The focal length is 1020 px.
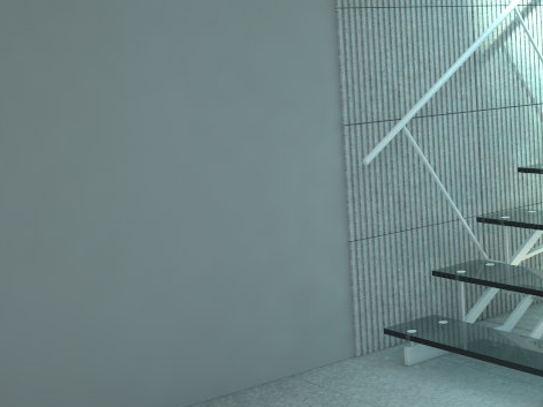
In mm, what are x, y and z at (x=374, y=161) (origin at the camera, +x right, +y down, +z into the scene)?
(361, -145, 3600)

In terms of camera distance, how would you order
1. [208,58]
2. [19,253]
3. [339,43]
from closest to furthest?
[19,253] → [208,58] → [339,43]

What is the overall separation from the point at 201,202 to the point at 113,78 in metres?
0.48

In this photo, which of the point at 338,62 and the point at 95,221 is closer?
the point at 95,221

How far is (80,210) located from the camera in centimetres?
302

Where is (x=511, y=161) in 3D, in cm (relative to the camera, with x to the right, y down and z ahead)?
(95, -16, 398)

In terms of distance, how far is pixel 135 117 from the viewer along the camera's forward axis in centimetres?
309

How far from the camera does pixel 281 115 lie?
3.38 metres

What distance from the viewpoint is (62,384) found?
3044mm

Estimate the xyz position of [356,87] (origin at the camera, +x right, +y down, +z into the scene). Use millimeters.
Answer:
(294, -402, 3522)

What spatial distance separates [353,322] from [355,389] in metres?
0.37

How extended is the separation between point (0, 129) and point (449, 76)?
1579 millimetres

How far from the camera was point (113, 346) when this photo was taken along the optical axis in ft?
10.2

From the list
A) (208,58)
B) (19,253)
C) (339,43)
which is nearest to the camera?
(19,253)

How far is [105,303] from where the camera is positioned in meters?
3.09

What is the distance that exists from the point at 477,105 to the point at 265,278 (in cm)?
111

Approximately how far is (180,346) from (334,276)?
609 millimetres

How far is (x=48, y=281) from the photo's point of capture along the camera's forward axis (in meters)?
2.99

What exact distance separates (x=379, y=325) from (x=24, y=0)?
166 cm

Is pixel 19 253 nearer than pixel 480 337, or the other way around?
pixel 19 253

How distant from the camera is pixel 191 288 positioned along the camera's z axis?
325 cm

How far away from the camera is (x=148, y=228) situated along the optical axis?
3.15 m

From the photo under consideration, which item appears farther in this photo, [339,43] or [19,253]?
[339,43]
